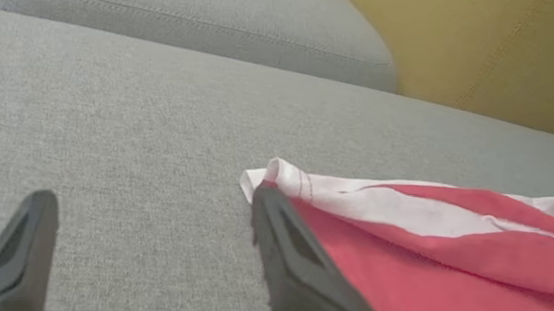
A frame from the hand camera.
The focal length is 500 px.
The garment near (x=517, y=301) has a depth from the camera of 26.3 cm.
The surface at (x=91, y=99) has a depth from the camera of 28.1 cm.
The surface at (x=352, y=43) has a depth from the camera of 69.8 cm.
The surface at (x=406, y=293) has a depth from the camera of 24.4 cm.
